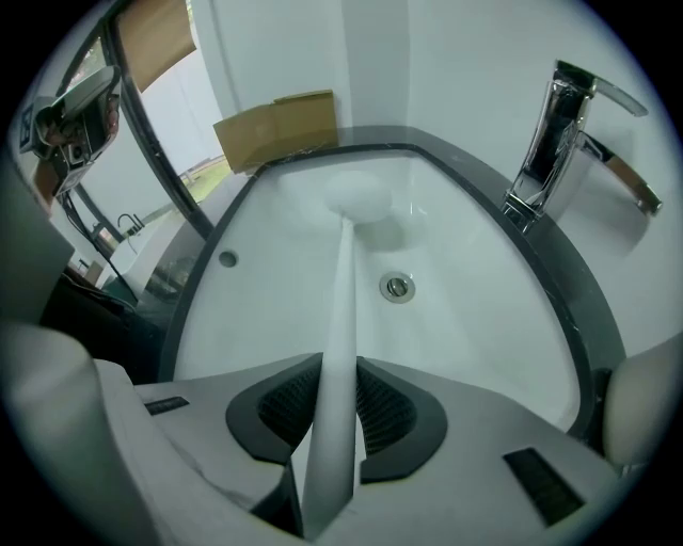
Along the camera's viewing axis, the spot at pixel column 291, row 129 is 67.9 cm out.
Along the camera's viewing axis, the spot at pixel column 276, row 179 is 28.1 cm out.
Along the camera's viewing axis, the spot at pixel column 267, row 142 is 70.2 cm out.
Along the camera's viewing axis, the spot at pixel column 471, row 147 is 24.6 cm out.
Along the camera's viewing axis, the spot at pixel column 394, row 144 is 26.6 cm out.
Along the camera's viewing axis, the spot at pixel column 413, row 155 is 27.2 cm out.
The straight-line distance between the spot at pixel column 276, row 179 and the spot at pixel column 394, row 144 is 24.6 cm.
The distance from the camera to the spot at pixel column 371, row 149 is 27.0 cm.
